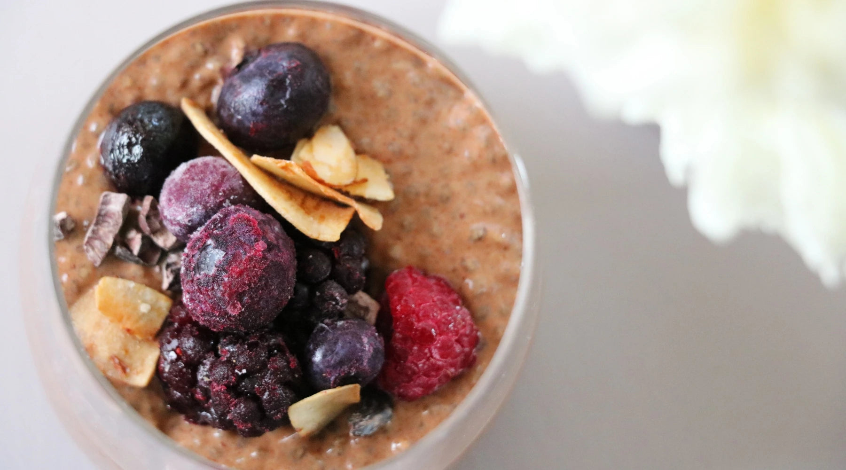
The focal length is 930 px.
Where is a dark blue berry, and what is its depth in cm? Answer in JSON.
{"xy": [274, 96], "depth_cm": 14.6}
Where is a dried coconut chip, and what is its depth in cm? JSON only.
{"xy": [274, 189], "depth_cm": 14.5}
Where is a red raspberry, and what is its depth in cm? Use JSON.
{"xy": [424, 334], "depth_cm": 14.5}
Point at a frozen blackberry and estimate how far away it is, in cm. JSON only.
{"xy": [227, 375], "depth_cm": 13.7}
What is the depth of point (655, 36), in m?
0.12
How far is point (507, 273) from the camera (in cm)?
15.3
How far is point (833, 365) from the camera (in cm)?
18.6
